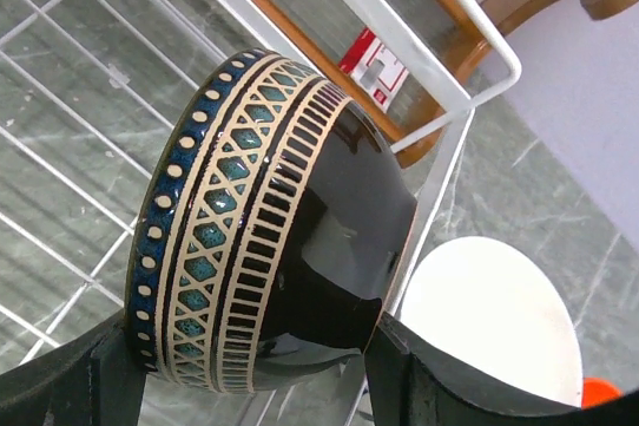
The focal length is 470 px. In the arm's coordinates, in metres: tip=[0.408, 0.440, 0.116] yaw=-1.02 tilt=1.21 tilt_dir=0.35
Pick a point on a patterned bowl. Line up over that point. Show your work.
Patterned bowl: pixel (276, 216)
Where the gripper would land: (269, 313)
Error right in the picture ≈ -0.021 m
Error up in the picture ≈ 0.014 m
Picture right, in the arm's axes = (cos(yaw), sin(yaw)) = (cos(-1.02), sin(-1.02)) = (0.523, -0.852)
Picture up, in the arm's axes = (-sin(yaw), cos(yaw)) = (0.852, 0.523)
Move = error right × picture right + error up × picture up = -0.021 × (0.523, -0.852) + 0.014 × (0.852, 0.523) = (0.001, 0.025) m
Goal = tip + move = (0.408, 0.440) + (0.001, 0.025) = (0.409, 0.465) m
Distance to move = √(0.001² + 0.025²) = 0.025 m
Already lined up (within 0.02 m)? 0.025 ≥ 0.02, so no
